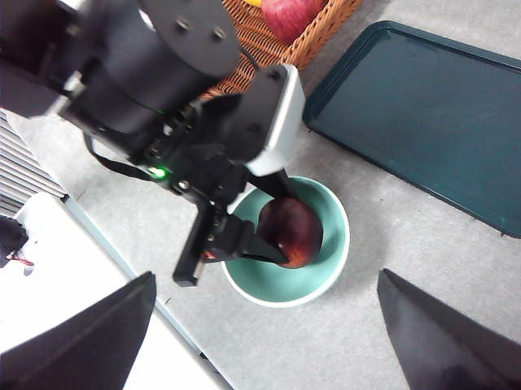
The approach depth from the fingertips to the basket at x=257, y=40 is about 43.1 centimetres.
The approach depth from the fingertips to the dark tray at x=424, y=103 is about 28.5 centimetres.
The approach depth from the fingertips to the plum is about 16.9 centimetres.
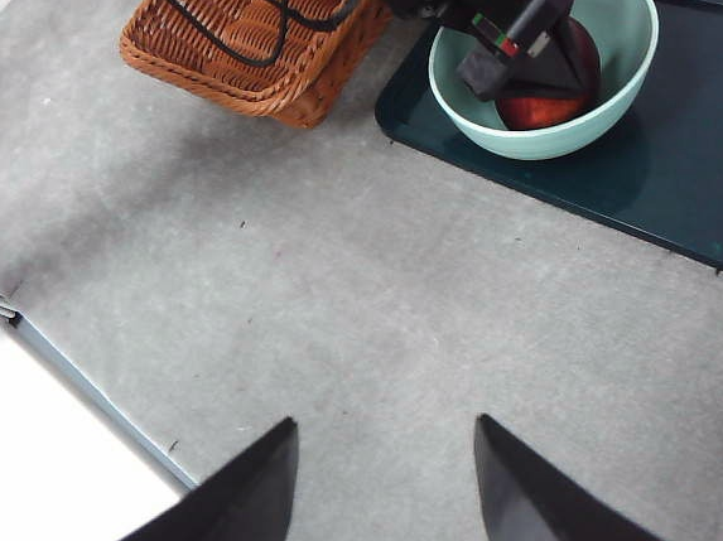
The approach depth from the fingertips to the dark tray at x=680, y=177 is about 20.9 centimetres.
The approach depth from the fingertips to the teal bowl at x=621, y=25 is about 24.1 centimetres.
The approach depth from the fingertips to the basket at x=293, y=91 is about 27.1 centimetres.
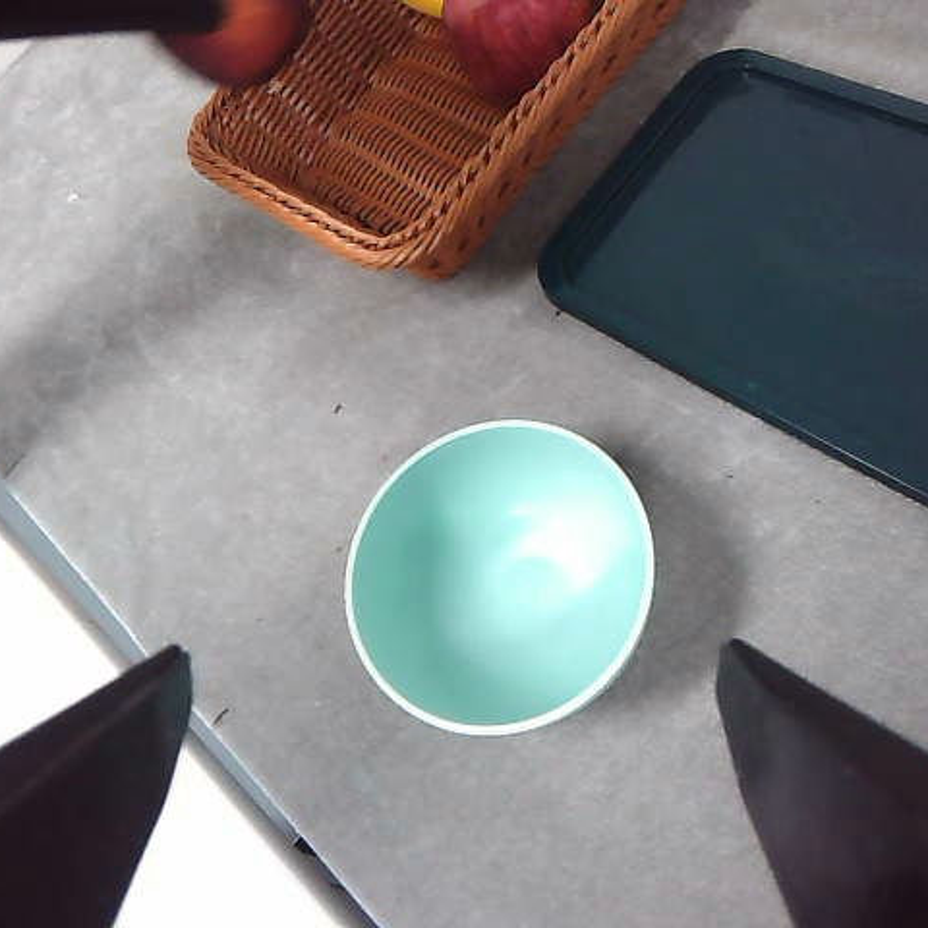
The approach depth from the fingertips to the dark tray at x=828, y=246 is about 28.5 centimetres.
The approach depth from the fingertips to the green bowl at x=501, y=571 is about 23.0 centimetres.
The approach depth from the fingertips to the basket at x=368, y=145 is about 42.9 centimetres.
